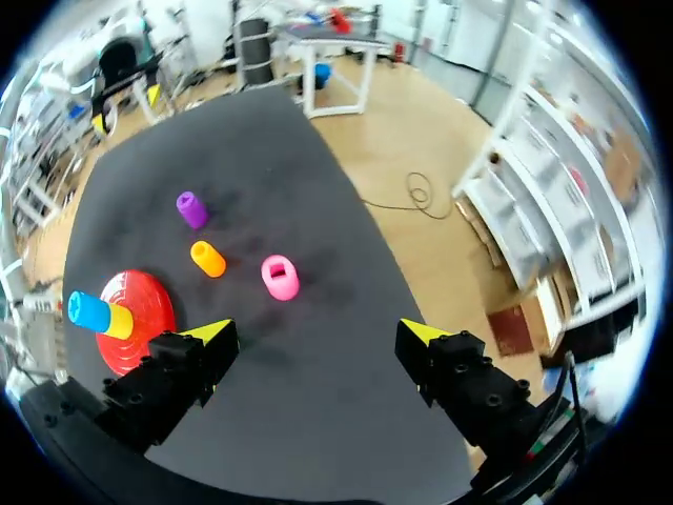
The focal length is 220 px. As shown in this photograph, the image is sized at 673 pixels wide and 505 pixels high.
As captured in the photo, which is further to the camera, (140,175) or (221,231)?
(140,175)

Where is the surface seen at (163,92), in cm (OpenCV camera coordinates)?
(-139.2, -133.3, 118.3)

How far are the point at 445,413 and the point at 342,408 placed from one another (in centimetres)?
15.0

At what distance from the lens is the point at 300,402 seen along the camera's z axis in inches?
8.59

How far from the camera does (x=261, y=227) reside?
314 mm

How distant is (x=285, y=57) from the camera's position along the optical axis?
3.937 feet

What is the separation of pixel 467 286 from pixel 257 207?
121.5 cm

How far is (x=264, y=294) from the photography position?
0.274 metres

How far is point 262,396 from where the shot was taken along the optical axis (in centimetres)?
21.8

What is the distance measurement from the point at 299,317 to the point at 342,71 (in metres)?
2.760

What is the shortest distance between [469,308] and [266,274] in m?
1.216

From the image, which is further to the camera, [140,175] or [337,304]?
[140,175]

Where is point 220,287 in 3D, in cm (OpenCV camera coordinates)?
(-14.0, 5.6, 27.3)

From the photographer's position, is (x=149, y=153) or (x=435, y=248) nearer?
(x=149, y=153)

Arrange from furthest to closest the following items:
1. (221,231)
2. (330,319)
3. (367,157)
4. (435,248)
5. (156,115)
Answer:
(156,115) → (367,157) → (435,248) → (221,231) → (330,319)

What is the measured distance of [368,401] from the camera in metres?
0.221

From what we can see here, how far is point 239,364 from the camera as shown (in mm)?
233

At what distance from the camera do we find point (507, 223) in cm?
110.0

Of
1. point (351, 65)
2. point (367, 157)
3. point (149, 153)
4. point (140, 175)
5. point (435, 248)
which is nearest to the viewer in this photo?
point (140, 175)

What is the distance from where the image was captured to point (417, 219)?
122.2 centimetres

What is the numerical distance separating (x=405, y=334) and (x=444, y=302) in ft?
3.695

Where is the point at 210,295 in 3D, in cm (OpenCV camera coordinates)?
(-15.3, 6.6, 26.8)

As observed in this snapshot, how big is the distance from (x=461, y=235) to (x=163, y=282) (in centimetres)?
144.7
